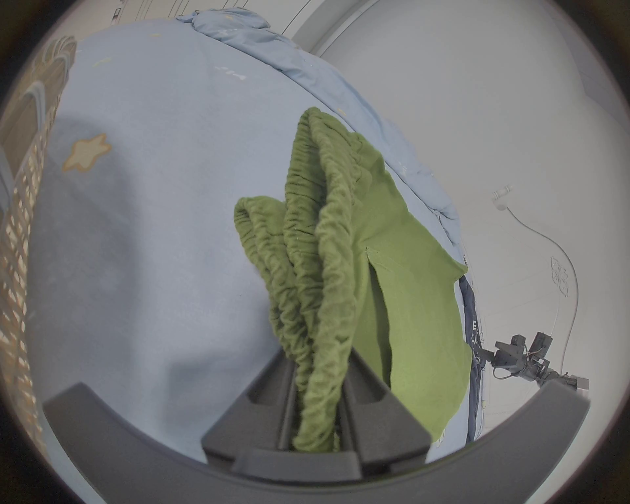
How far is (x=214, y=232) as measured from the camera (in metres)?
0.08

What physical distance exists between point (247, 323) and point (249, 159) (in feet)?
0.38

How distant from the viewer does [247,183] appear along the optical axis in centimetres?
10.9

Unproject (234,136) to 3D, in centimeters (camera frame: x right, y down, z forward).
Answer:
(-6.7, -9.8, 11.7)

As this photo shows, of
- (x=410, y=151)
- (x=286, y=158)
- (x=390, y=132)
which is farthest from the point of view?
(x=410, y=151)

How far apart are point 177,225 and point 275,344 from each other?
3.18 inches

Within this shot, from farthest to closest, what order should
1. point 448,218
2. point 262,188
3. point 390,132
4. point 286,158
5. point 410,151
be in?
point 448,218 > point 410,151 > point 390,132 > point 286,158 > point 262,188

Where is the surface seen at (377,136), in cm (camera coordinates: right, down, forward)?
(17.4, -32.5, 40.2)

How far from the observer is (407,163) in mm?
449

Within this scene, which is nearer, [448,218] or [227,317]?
[227,317]

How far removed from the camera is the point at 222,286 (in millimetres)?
78

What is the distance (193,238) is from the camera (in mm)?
76

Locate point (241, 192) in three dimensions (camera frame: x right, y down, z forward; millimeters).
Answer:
(-49, -40, 104)

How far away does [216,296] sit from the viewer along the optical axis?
74 millimetres

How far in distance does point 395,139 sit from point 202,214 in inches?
22.25

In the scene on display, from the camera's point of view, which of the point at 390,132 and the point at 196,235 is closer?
the point at 196,235

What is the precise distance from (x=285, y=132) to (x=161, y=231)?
16.7cm

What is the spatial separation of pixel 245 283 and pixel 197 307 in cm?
2.8

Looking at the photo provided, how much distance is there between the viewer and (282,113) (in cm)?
18.2

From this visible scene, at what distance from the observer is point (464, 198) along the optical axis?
105.9 centimetres

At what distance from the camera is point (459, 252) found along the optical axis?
833 millimetres

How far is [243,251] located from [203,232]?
0.080ft

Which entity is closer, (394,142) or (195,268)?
(195,268)
